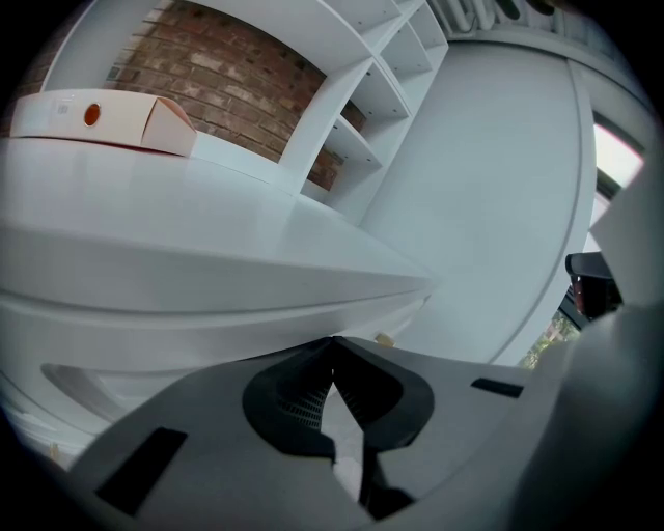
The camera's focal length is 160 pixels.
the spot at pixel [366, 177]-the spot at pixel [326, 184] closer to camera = spot at pixel [366, 177]
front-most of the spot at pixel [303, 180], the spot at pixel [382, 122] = spot at pixel [303, 180]
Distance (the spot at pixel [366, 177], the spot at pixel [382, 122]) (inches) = 11.0
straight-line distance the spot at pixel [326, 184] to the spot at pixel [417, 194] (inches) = 18.9
